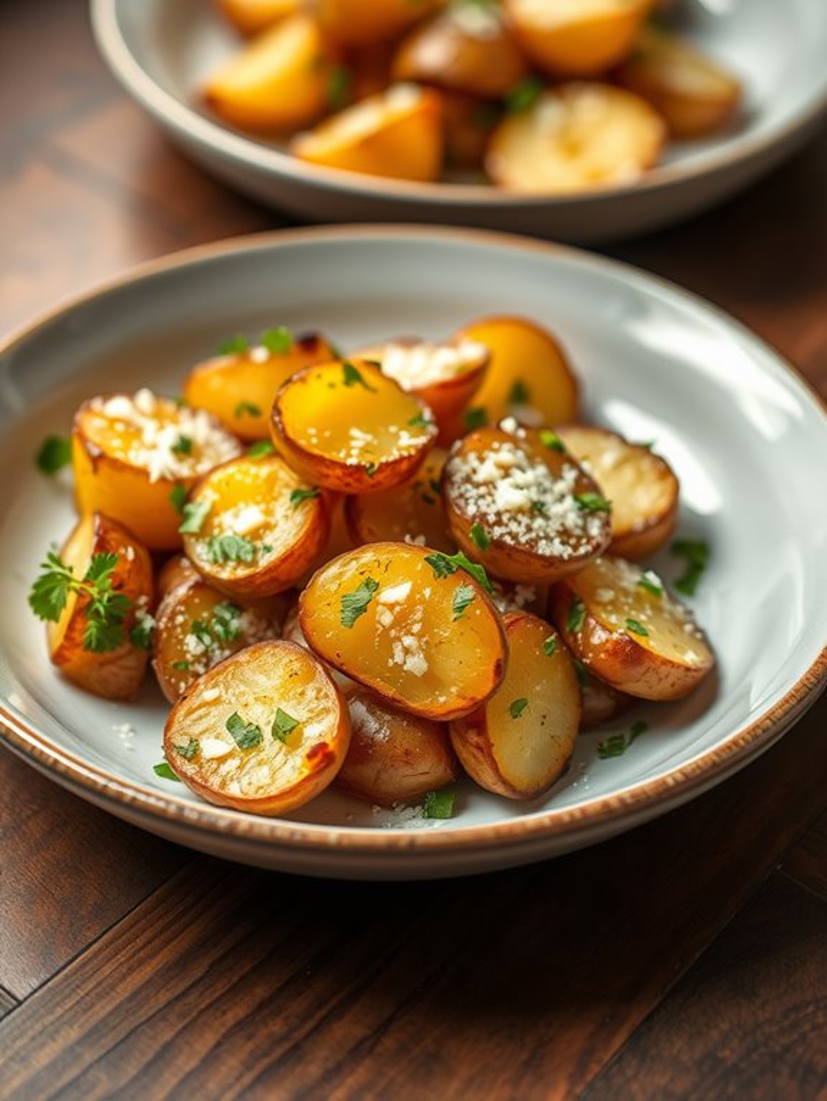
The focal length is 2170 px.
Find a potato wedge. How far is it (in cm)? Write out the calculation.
Location: (406, 628)
Endpoints: (312, 578), (501, 679)
Size in pixels = √((501 − 312)² + (679 − 578)²) = 214 px
Physical size ≈ 5.2 cm
Distance from the camera = focal length × physical size / size in pixels = 2170 × 5.2 / 214 = 52.7 cm
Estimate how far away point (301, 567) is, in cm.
55.7
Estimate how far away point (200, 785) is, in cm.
51.8
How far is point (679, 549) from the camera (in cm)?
61.7
